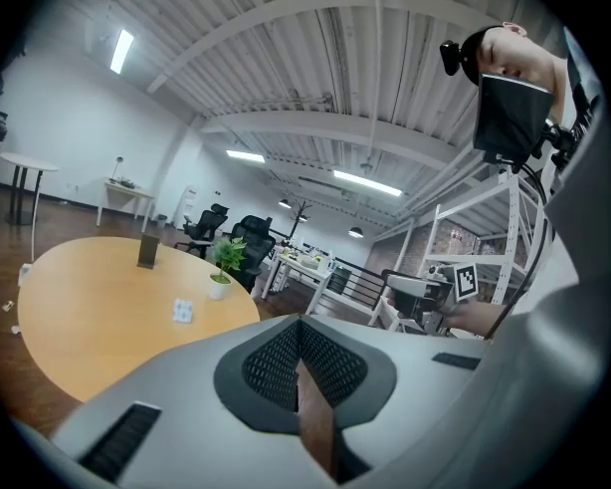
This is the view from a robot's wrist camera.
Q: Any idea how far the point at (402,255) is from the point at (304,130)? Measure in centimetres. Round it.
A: 343cm
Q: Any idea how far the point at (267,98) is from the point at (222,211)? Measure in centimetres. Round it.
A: 214cm
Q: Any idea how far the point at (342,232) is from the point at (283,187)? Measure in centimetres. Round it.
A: 279cm
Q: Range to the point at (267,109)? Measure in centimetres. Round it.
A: 208cm
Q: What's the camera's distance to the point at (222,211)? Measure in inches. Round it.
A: 97in
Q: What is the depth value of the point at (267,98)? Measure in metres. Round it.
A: 1.79m
